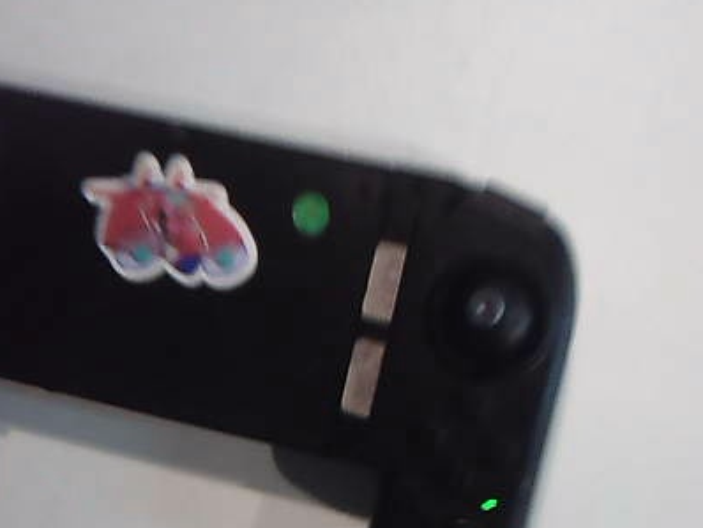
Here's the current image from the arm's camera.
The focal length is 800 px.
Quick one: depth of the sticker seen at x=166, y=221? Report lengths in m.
0.209 meters
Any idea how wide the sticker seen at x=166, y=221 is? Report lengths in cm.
3.6 centimeters
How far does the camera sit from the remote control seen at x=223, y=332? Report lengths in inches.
8.2 inches
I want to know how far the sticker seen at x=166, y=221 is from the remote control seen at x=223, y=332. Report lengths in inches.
1.3 inches
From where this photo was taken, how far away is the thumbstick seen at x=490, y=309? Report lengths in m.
0.188 meters
